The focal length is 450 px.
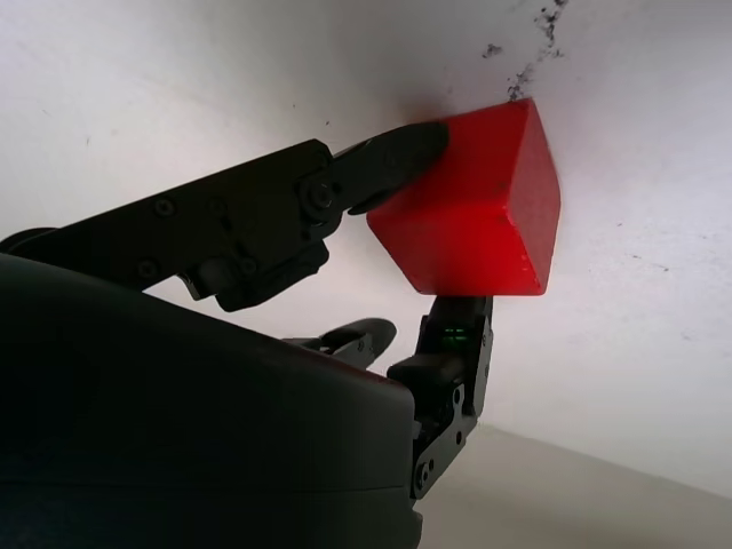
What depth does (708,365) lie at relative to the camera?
0.926ft

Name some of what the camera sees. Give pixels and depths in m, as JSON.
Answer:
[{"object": "red block", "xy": [480, 217], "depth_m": 0.123}]

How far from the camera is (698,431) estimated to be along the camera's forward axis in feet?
1.360

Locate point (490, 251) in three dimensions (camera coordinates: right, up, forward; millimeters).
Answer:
(34, 7, 132)

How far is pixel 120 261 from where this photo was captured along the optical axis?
72 millimetres

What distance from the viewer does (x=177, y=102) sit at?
0.196m

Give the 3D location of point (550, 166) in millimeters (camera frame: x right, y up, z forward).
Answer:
(63, 39, 161)

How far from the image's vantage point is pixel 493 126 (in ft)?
0.462

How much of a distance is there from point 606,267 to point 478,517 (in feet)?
2.613

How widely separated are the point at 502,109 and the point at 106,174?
0.796 feet

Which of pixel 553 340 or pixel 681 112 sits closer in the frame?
pixel 681 112

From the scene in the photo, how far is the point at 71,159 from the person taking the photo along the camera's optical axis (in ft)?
0.886

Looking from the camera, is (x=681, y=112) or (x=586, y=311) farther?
(x=586, y=311)

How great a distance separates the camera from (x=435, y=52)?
13.9cm

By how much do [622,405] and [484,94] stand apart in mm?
363

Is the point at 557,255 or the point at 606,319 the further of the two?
the point at 606,319

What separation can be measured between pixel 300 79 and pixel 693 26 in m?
0.121

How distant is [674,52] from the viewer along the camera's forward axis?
0.391ft
